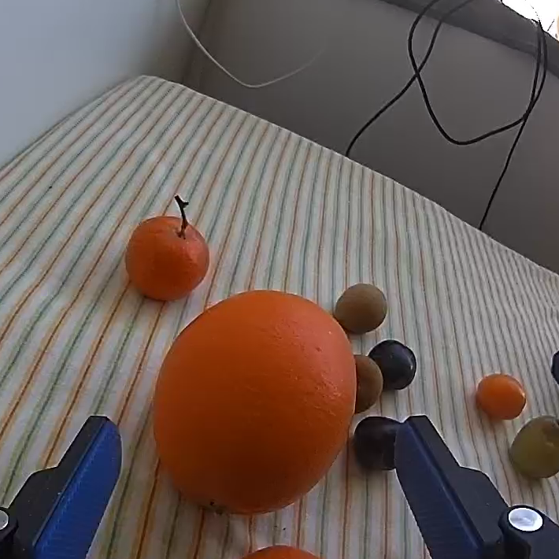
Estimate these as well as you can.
<question>With view-space z negative in front of the camera, would the large orange at pixel [257, 386] or the yellow-green fruit at pixel [541, 446] have a z of smaller magnitude? Answer the large orange at pixel [257, 386] or the yellow-green fruit at pixel [541, 446].</question>
<answer>the large orange</answer>
<question>Suppose a fan blew on the yellow-green fruit at pixel [541, 446] from the side that faces away from the centre of the picture. Which way would it get pushed, left or right?</question>
<answer>left</answer>
<question>When grasped by the same hand, would the large orange at pixel [257, 386] stick out less far from the fingers than the yellow-green fruit at pixel [541, 446]?</question>
<answer>no</answer>
<question>Should a claim that the large orange at pixel [257, 386] takes up more space than the yellow-green fruit at pixel [541, 446] be corrected?</question>
<answer>no</answer>
<question>After turning the image a quarter turn clockwise, would the yellow-green fruit at pixel [541, 446] sit above or below the large orange at pixel [257, 386]?</question>
<answer>below</answer>
